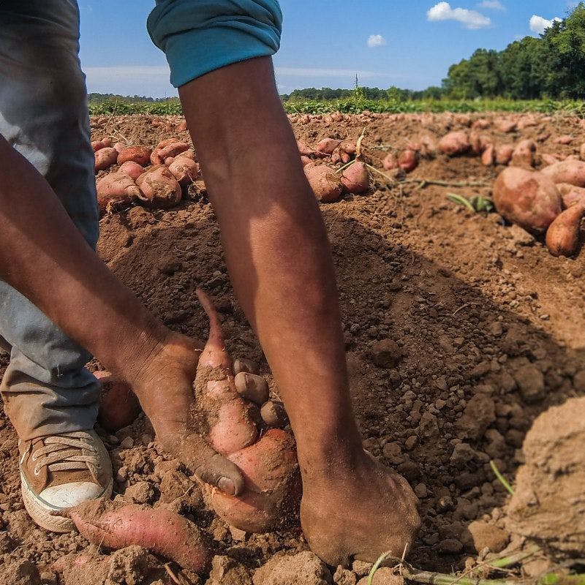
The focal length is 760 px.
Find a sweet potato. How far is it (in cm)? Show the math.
Position in the image: (143, 531)
Endpoints: (69, 510), (211, 553)
Apparent size = √((211 − 69)² + (553 − 510)²) = 148 px
True size ≈ 16.4 cm
Depth = focal length × true size ÷ apparent size = 760 × 16.4 ÷ 148 = 84.2 cm
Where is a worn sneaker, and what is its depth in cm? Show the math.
Position in the image: (63, 475)
Endpoints: (28, 512), (98, 436)
Apparent size = √((98 − 28)² + (512 − 436)²) = 103 px
True size ≈ 13.4 cm
Depth = focal length × true size ÷ apparent size = 760 × 13.4 ÷ 103 = 98.9 cm
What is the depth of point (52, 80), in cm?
102.4
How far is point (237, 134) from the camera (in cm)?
72.1
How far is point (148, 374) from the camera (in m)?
0.778
